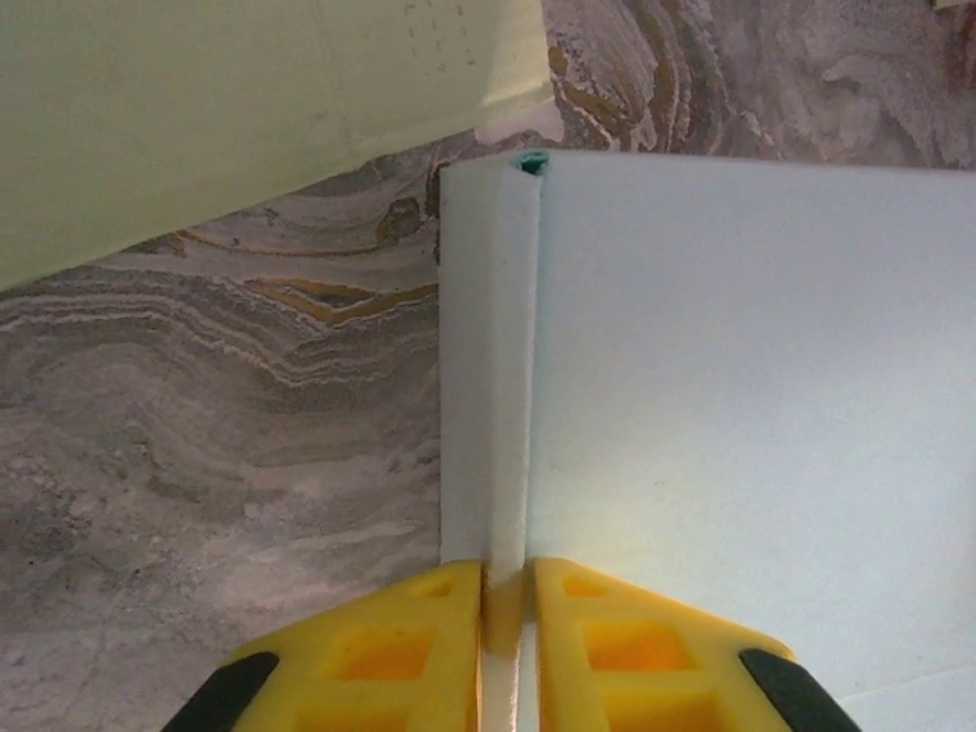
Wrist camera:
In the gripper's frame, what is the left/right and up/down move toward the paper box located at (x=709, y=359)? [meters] Move the gripper 0.032 m to the right and 0.033 m up.
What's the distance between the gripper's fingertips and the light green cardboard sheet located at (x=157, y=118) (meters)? 0.085 m.
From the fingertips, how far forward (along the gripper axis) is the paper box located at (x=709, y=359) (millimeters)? 16 mm ahead.
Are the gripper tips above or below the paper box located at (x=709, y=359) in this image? The gripper tips appear below the paper box located at (x=709, y=359) in the image.
